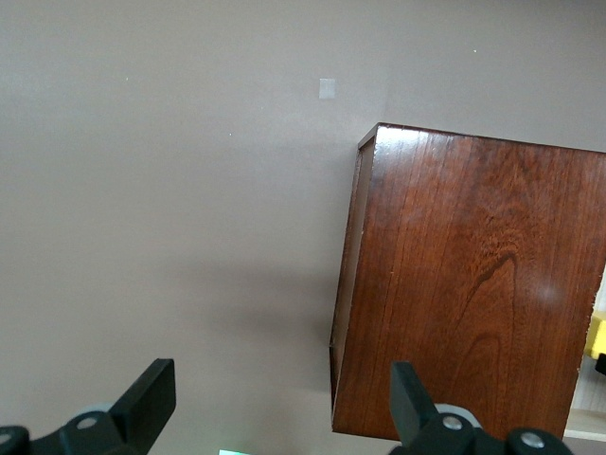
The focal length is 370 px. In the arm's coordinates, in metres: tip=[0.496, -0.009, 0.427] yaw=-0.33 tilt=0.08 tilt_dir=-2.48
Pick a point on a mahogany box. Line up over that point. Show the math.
Mahogany box: at (473, 285)
Where the gripper would land: (312, 227)
Error right in the image ≈ 0.176 m
Error up in the image ≈ -0.032 m
Image right, in the arm's axes = (cos(yaw), sin(yaw)) = (cos(-0.33), sin(-0.33)) = (0.946, -0.324)
Image up, in the arm's axes = (-sin(yaw), cos(yaw)) = (0.324, 0.946)
Move = error right × image right + error up × image up = 0.176 × (0.946, -0.324) + (-0.032) × (0.324, 0.946) = (0.156, -0.087) m
Target = tip + move = (0.496, -0.009) + (0.156, -0.087) = (0.652, -0.096) m
Distance to move = √(0.156² + (-0.087)²) = 0.179 m
Lined up already (within 0.02 m)? 0.179 ≥ 0.02, so no
